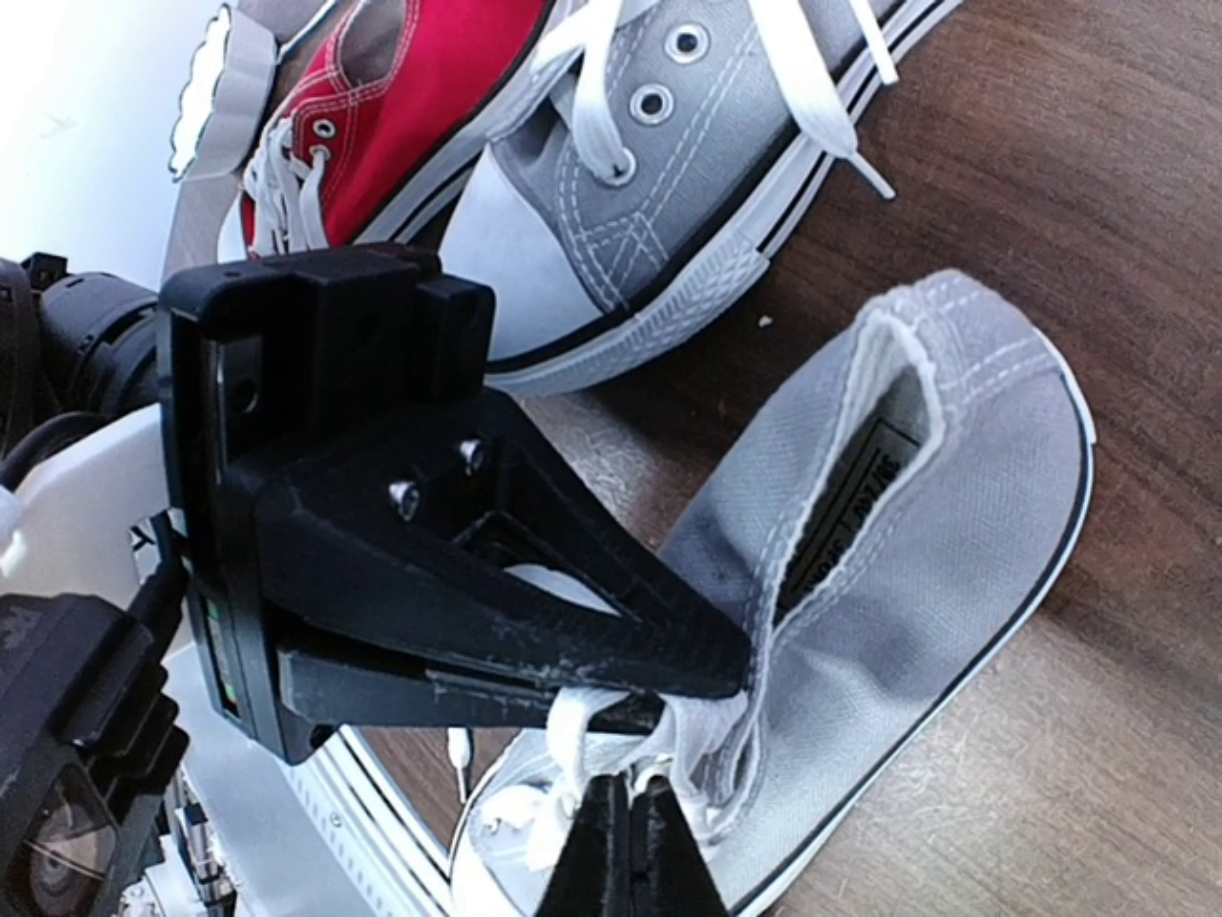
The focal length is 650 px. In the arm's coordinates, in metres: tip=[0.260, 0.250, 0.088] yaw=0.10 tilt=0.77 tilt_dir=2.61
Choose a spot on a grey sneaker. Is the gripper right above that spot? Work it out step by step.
Grey sneaker: pixel (888, 520)
Going straight down, the gripper lands at: (749, 722)
Gap right in the picture ≈ 0.029 m
Gap up in the picture ≈ 0.043 m
Picture right, in the arm's axes = (cos(yaw), sin(yaw)) = (cos(0.10), sin(0.10)) = (0.995, 0.100)
Picture up, in the arm's axes = (-sin(yaw), cos(yaw)) = (-0.100, 0.995)
Move = gap right × picture right + gap up × picture up = 0.029 × (0.995, 0.100) + 0.043 × (-0.100, 0.995) = (0.025, 0.046) m
Goal = tip + move = (0.260, 0.250) + (0.025, 0.046) = (0.285, 0.296) m
Distance to move = √(0.025² + 0.046²) = 0.052 m
Lined up (within 0.02 m)? 0.052 ≥ 0.02, so no
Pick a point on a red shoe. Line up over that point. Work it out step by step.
Red shoe: pixel (371, 144)
Going straight down, the gripper lands at: (749, 722)
Gap right in the picture ≈ -0.143 m
Gap up in the picture ≈ 0.172 m
Picture right, in the arm's axes = (cos(yaw), sin(yaw)) = (cos(0.10), sin(0.10)) = (0.995, 0.100)
Picture up, in the arm's axes = (-sin(yaw), cos(yaw)) = (-0.100, 0.995)
Move = gap right × picture right + gap up × picture up = -0.143 × (0.995, 0.100) + 0.172 × (-0.100, 0.995) = (-0.159, 0.157) m
Goal = tip + move = (0.260, 0.250) + (-0.159, 0.157) = (0.101, 0.407) m
Distance to move = √((-0.159)² + 0.157²) = 0.223 m
Lined up before the move (within 0.02 m)? 0.223 ≥ 0.02, so no
